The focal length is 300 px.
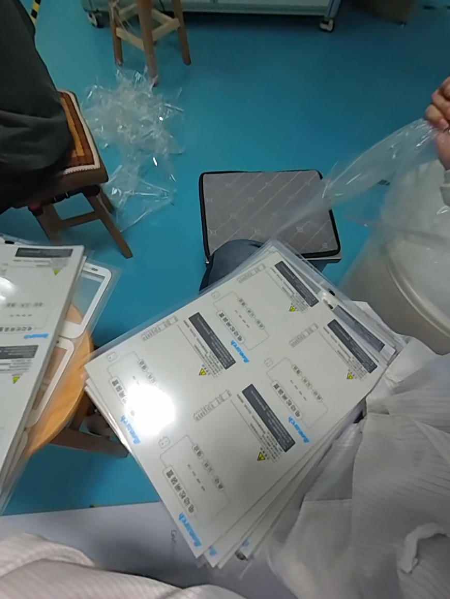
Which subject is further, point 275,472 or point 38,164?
point 38,164

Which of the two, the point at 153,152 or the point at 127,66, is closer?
the point at 153,152

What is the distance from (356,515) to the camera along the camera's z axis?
0.296 metres

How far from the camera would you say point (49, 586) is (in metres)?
0.270

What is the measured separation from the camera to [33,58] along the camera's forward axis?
60.5 centimetres

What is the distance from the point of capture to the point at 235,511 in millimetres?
376

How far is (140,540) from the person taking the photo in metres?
0.879

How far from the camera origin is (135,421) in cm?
39.9

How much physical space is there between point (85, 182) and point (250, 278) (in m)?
0.568

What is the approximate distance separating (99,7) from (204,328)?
2.233 metres

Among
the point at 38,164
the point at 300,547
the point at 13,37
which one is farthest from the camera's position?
the point at 38,164

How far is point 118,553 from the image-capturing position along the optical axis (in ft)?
2.798

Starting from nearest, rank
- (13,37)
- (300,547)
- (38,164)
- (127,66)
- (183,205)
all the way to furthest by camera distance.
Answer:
(300,547)
(13,37)
(38,164)
(183,205)
(127,66)

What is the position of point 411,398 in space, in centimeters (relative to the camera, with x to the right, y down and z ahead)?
(19.2, 10.2, 30.9)

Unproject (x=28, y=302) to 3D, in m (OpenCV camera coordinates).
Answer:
(-0.319, 0.005, 0.488)

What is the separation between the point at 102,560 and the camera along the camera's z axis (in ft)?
2.735

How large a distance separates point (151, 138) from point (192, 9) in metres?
0.990

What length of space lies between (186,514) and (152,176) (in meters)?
1.348

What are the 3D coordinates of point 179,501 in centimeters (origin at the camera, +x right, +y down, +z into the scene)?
(-5.6, 24.9, 37.0)

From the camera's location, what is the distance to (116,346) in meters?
0.437

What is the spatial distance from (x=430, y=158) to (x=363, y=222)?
0.204m

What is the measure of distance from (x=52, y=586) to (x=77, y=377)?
0.247 meters
